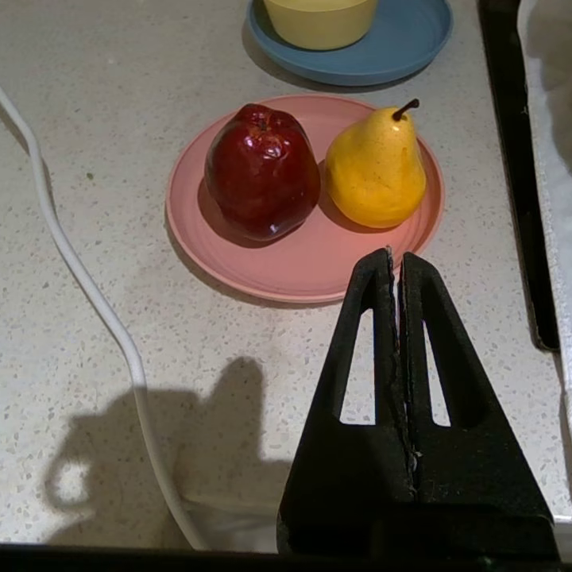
**Question:** What width must the gripper clear to close on the yellow pear?
**Answer:** The yellow pear: about 6.2 cm.

**Question:** open gripper how much for the red apple?
**Answer:** My estimate is 7.2 cm.

**Question:** i need the depth for the red apple
**Answer:** I'd estimate 29.0 cm.

**Question:** how far apart the pink plate at pixel (293, 268) and the yellow pear at pixel (374, 160)
**Answer:** The distance is about 8.5 cm.

